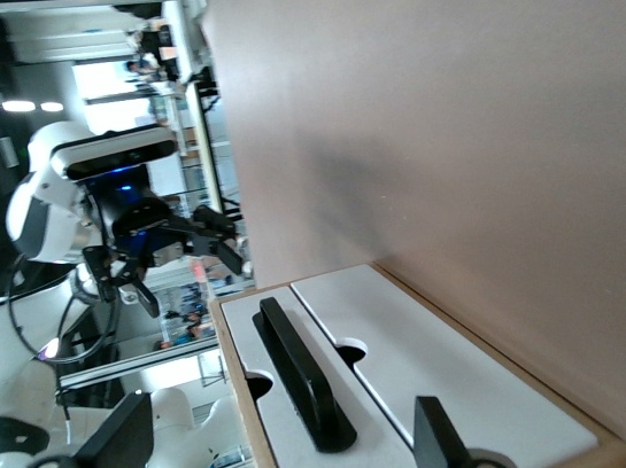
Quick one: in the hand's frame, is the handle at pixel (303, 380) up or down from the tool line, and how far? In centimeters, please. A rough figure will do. Down by 5 cm.
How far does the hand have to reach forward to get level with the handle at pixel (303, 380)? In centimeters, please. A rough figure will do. 13 cm.
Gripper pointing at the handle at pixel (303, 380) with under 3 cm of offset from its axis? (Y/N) N
